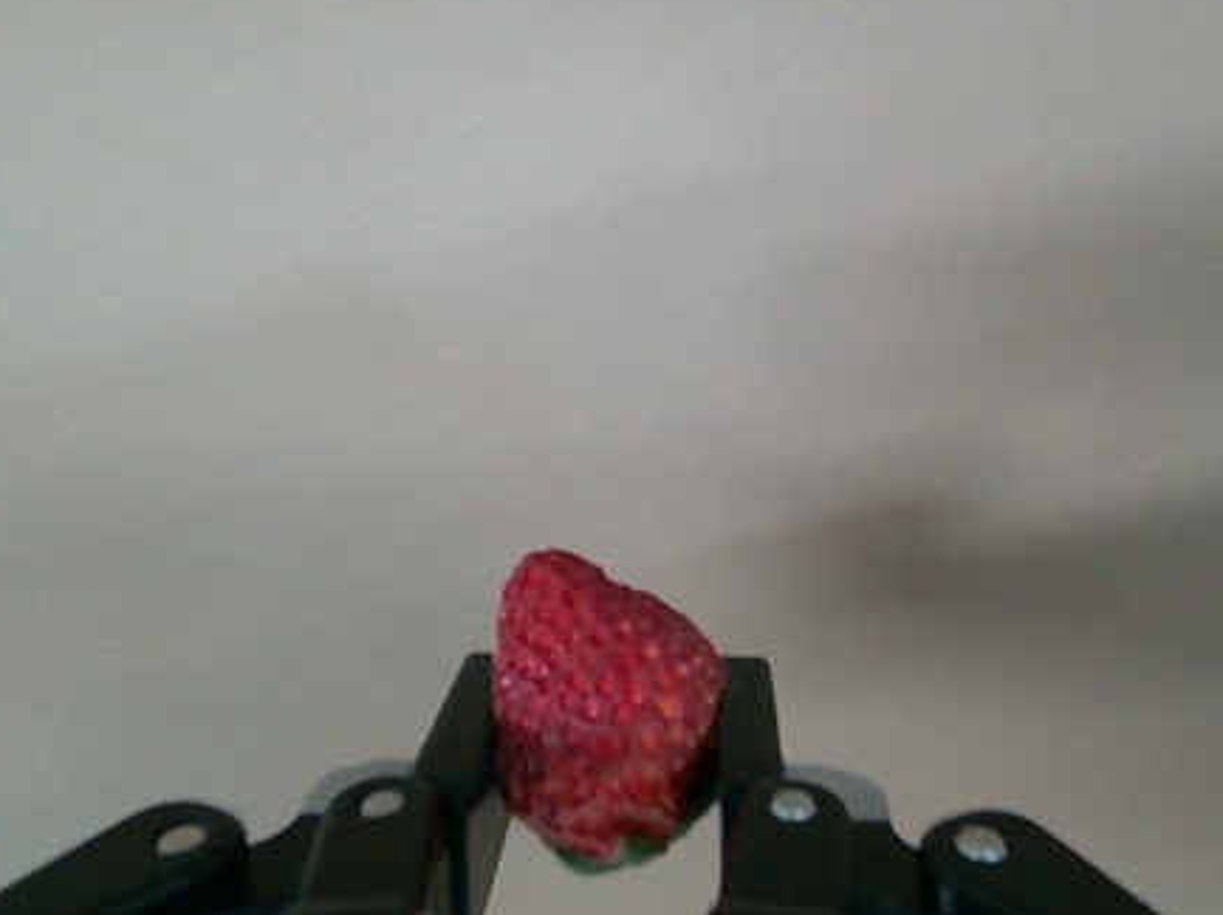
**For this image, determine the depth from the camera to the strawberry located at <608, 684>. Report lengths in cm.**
13.1 centimetres from the camera.

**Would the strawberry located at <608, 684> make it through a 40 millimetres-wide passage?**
yes

